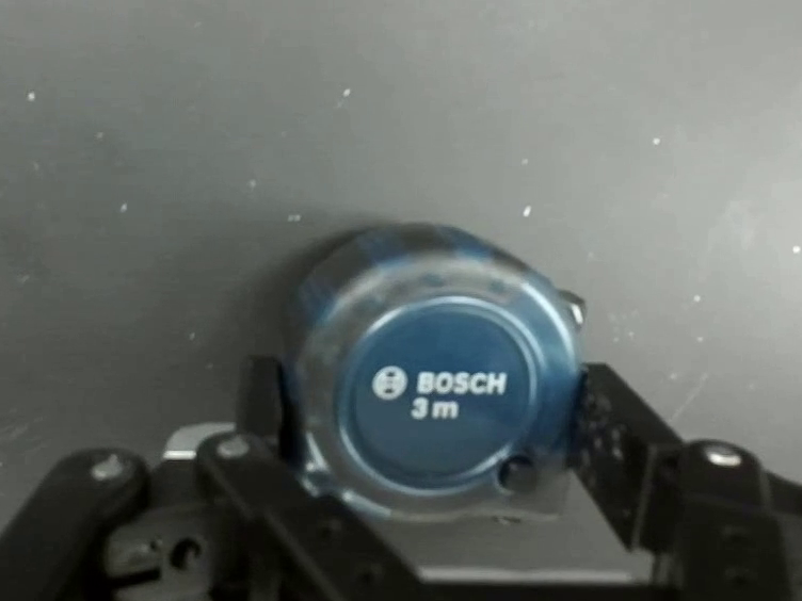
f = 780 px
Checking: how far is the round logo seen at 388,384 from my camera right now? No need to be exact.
~147 millimetres
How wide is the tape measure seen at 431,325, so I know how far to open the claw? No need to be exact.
~58 millimetres
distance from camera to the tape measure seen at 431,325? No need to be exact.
~146 millimetres
